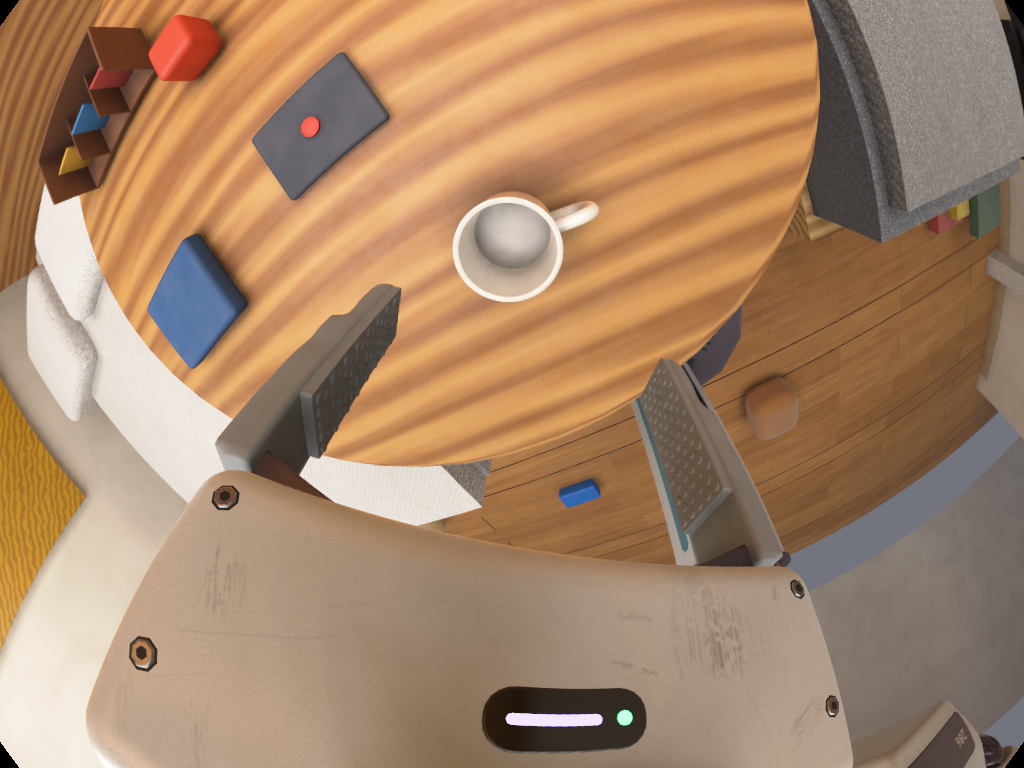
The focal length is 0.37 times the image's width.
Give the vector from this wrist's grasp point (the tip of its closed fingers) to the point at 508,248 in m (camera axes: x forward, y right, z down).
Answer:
(0.180, -0.010, -0.107)

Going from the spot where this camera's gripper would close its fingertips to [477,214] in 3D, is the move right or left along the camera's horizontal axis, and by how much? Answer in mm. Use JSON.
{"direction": "left", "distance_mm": 36}

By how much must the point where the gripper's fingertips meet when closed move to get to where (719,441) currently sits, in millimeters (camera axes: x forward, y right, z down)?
(-41, 58, 33)

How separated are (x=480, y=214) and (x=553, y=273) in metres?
0.099

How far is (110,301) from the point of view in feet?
1.898

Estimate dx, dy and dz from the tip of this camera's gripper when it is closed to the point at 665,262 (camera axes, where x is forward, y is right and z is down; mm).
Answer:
(182, 140, -101)

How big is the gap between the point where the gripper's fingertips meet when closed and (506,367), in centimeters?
25.9

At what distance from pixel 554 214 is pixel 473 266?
0.081 meters

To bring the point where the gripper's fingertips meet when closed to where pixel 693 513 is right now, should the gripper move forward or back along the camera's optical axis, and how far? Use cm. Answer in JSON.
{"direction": "back", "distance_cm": 4.9}

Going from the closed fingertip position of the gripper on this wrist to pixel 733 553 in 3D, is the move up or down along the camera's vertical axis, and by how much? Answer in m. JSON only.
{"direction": "down", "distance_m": 0.055}

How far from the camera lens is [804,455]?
1.582 metres

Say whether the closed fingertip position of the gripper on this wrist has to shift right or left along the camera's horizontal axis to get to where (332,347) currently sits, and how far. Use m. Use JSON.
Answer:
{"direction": "left", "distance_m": 0.055}

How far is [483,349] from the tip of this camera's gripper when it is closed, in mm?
251

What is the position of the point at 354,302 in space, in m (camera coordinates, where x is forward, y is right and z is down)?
(0.367, -0.166, -0.086)

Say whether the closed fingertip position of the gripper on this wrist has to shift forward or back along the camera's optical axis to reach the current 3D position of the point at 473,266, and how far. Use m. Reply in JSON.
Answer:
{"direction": "forward", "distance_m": 0.149}

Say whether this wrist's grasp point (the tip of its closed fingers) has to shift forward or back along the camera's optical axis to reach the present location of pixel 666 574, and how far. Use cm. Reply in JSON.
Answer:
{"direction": "back", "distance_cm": 9.7}

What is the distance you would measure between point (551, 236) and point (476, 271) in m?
0.073

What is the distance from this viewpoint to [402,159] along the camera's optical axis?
28.5 cm

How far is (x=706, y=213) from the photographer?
11.64 inches

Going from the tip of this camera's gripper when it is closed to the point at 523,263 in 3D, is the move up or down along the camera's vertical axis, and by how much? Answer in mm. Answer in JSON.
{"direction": "up", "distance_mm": 95}
